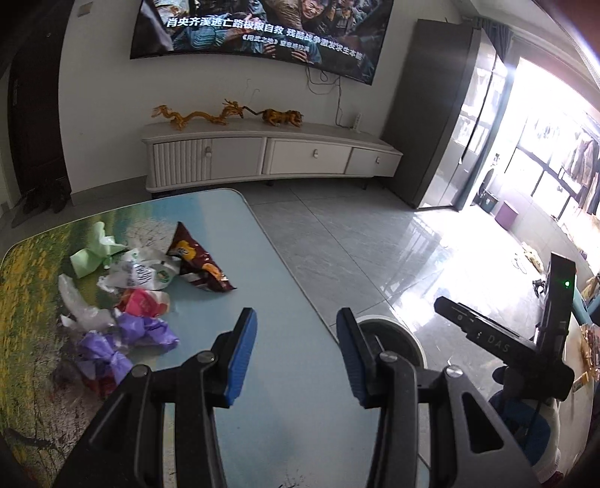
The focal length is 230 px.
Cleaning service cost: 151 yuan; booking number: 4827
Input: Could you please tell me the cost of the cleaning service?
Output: The cleaning service costs 151 yuan.
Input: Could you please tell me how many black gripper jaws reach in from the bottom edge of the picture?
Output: Two black gripper jaws reach in from the bottom edge.
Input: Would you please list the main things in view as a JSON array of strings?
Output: ["table", "crumpled wrappers", "dark red snack bag", "television", "TV cabinet", "golden figurines", "tall grey cabinet", "window"]
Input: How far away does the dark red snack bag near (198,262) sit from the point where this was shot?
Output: 251 mm
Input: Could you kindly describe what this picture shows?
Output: A robot gripper's camera looks over a table with a pile of colourful crumpled wrappers in a living room, with a television and a low cabinet against the far wall.
